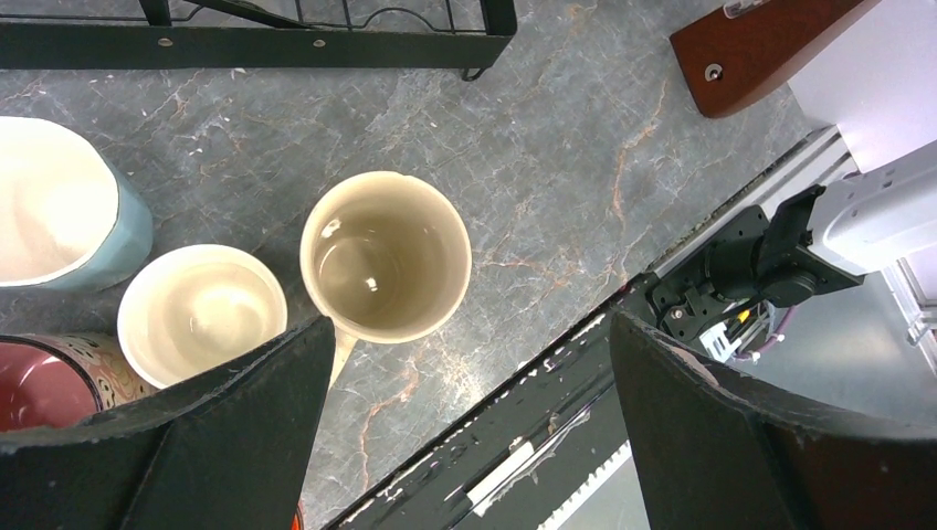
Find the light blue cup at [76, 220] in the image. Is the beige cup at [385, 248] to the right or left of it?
right
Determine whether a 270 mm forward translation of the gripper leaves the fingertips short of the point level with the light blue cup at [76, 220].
no
